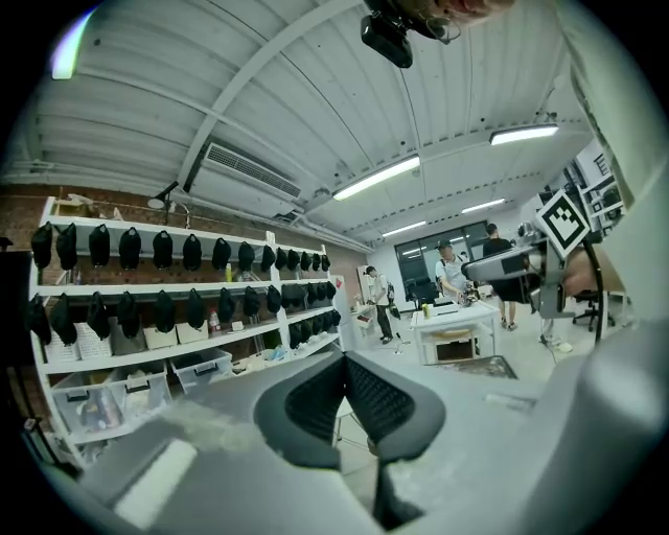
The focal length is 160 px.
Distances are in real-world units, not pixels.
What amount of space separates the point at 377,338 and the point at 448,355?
7.952 ft

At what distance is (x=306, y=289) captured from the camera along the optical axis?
1971 millimetres

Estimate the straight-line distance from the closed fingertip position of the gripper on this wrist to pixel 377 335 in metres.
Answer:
3.943

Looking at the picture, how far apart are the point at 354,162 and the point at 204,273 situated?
2.370m

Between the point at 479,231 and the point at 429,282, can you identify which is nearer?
the point at 429,282

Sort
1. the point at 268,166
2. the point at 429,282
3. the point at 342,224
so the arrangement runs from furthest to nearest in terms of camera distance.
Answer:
the point at 342,224
the point at 429,282
the point at 268,166

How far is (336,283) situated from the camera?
2658 mm

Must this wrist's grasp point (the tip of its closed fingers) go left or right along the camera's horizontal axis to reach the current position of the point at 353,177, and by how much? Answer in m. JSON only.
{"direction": "right", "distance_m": 0.190}

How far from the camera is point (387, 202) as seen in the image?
10.565ft

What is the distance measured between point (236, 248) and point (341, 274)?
3010 millimetres

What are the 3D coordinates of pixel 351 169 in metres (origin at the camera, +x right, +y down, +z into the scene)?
(0.157, -1.573, 2.056)

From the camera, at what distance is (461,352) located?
1.178 metres

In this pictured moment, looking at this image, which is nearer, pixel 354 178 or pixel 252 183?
pixel 252 183

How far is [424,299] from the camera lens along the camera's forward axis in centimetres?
346.6

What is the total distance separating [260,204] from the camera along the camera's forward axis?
1.911 metres

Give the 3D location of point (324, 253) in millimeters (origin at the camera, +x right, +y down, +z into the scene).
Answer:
(-257, -369, 2452)

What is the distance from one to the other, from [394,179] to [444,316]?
92.98 inches

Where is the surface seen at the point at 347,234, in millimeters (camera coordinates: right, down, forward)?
(194, -1250, 4563)

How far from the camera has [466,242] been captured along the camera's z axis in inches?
181.15

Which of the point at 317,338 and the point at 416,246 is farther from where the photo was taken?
the point at 416,246

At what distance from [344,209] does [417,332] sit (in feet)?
9.298

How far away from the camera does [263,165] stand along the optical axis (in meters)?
1.629

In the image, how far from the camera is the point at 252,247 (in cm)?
148.0

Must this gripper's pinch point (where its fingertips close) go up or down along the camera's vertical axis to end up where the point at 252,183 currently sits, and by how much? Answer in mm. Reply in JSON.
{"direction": "up", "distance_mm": 1162}

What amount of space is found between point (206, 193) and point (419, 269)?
19.453 feet

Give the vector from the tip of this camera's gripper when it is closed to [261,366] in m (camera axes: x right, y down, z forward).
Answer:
(-0.669, 0.693, 1.031)

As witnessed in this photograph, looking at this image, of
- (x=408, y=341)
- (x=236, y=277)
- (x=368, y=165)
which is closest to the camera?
(x=236, y=277)
